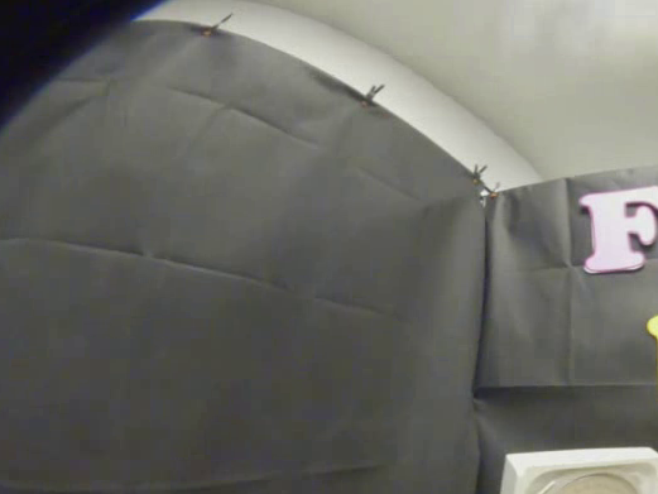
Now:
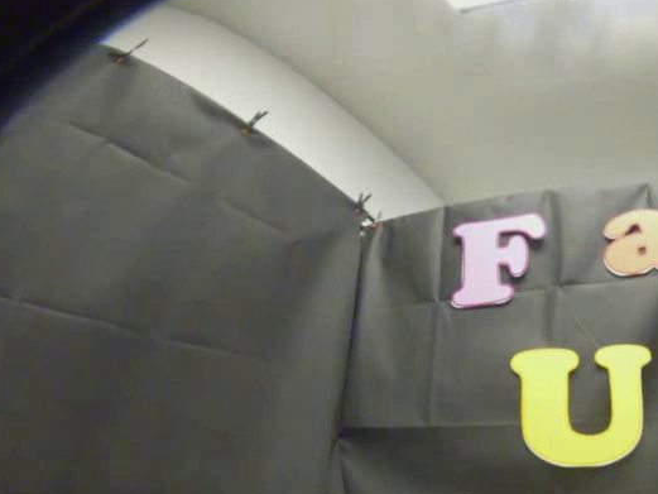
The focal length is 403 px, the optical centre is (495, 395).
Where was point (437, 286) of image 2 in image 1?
[568, 252]
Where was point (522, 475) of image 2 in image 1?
[657, 434]
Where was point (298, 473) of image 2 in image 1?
[437, 432]
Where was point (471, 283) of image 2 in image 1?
[603, 250]
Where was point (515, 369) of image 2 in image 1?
[652, 332]
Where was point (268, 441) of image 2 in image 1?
[411, 399]
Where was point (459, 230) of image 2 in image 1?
[585, 200]
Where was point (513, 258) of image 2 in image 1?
[641, 227]
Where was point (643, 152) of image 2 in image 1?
out of view
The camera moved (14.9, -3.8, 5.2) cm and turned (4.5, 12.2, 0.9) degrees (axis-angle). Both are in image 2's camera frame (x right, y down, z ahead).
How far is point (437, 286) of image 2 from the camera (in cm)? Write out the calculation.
In image 1: (568, 252)
Lens distortion: too large to triangulate
Estimated depth: about 123.0 cm
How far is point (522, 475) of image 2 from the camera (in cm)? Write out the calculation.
In image 1: (657, 434)
Lens distortion: too large to triangulate
Estimated depth: about 98.5 cm
